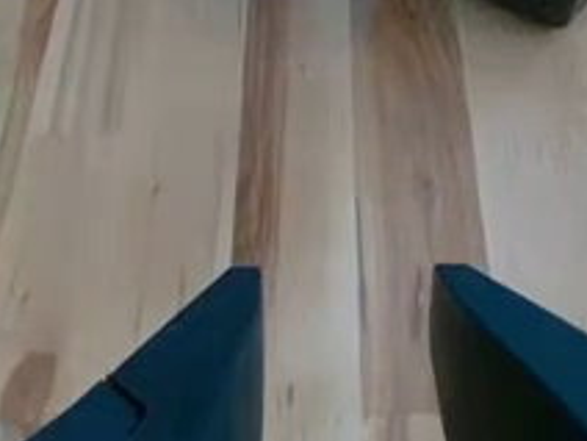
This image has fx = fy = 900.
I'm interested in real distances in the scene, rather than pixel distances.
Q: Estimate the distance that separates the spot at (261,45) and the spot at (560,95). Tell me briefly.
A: Around 12 cm.
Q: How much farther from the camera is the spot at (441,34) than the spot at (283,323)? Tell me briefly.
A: My estimate is 6 cm.
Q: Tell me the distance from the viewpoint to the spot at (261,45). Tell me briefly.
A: Estimated at 37 cm.
